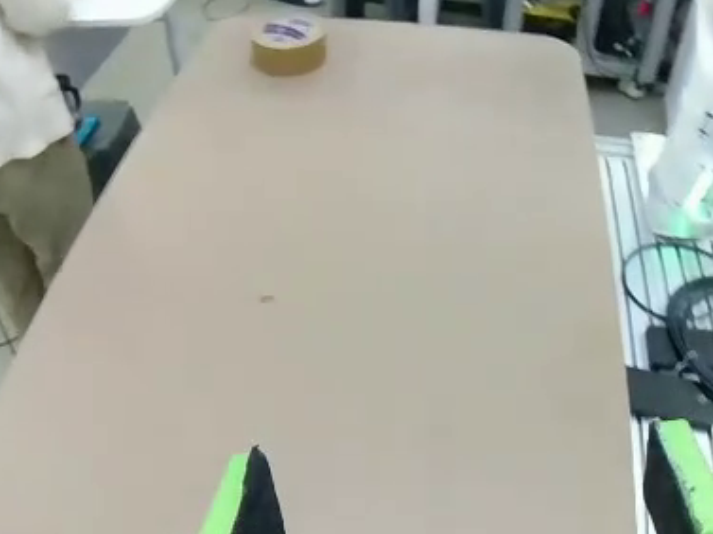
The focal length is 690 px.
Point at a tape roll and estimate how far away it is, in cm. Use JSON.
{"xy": [288, 44], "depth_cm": 93.7}
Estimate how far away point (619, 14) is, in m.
2.482
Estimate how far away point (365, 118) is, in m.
0.888
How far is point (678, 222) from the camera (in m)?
0.955
